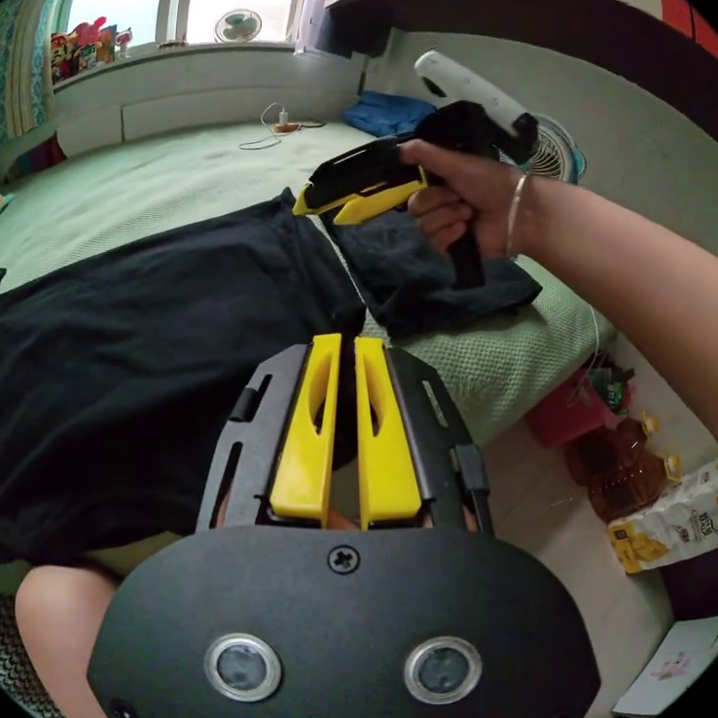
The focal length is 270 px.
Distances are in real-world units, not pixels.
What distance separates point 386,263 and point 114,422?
0.36m

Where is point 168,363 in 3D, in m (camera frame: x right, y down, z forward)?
(-0.188, 0.005, 0.230)

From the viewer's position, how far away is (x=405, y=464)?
0.240 feet

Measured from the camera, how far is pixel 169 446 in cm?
18.9

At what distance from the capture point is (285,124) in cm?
95.9

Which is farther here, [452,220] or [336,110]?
[336,110]

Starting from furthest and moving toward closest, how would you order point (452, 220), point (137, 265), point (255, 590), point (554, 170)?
point (554, 170) > point (137, 265) > point (452, 220) > point (255, 590)

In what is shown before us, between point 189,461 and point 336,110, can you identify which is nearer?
point 189,461

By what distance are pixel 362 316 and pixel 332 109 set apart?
1.87 metres

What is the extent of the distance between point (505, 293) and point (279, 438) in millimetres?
412

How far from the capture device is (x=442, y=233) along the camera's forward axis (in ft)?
0.70

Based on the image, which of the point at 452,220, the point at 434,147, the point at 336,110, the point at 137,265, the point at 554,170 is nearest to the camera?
the point at 434,147

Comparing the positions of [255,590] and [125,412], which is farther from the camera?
[125,412]

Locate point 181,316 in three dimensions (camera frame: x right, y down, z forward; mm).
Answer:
(-200, -47, 266)

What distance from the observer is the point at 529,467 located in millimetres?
913

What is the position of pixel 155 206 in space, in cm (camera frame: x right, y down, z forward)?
(-42.9, -32.1, 42.2)

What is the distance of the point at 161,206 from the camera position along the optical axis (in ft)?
1.39

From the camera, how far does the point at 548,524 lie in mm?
795

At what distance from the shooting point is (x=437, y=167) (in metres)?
0.17

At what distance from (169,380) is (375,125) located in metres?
1.53

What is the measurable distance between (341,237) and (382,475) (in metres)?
0.37

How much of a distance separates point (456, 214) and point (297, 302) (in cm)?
18.3

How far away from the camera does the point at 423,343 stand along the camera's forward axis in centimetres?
32.0
